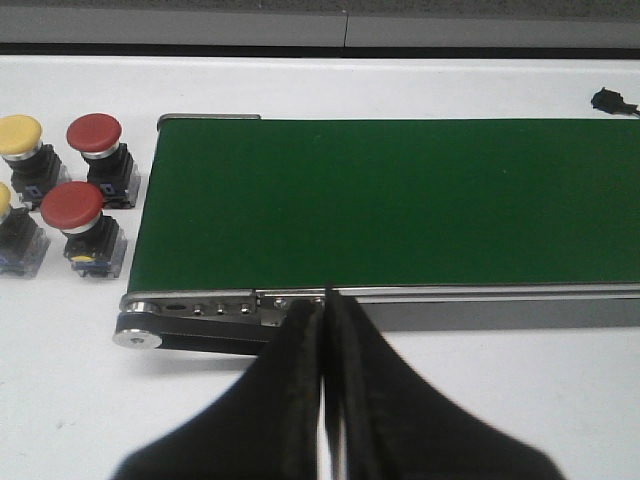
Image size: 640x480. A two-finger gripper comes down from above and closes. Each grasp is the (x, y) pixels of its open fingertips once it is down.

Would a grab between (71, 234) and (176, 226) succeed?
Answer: No

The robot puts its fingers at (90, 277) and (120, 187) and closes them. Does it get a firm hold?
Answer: Yes

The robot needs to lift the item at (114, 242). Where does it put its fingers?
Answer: [[42, 250], [127, 209]]

